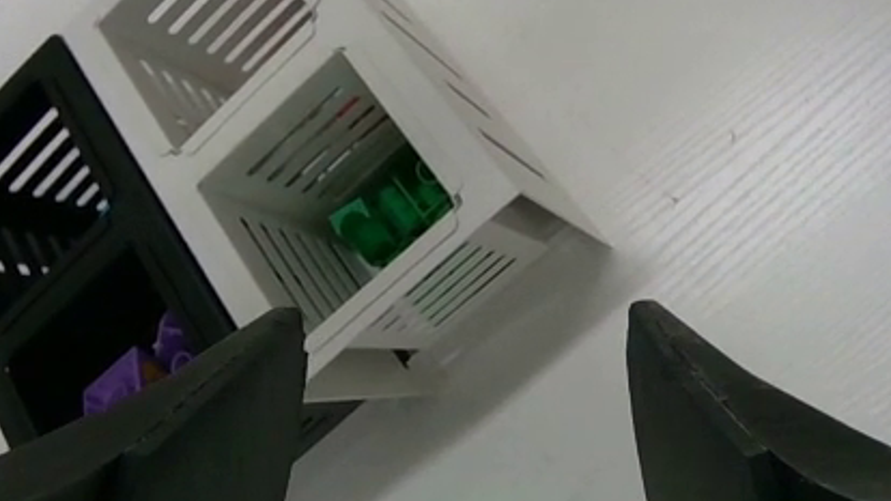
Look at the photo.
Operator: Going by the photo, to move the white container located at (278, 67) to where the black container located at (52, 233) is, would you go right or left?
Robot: left
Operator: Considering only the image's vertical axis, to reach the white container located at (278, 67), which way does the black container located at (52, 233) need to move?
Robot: up
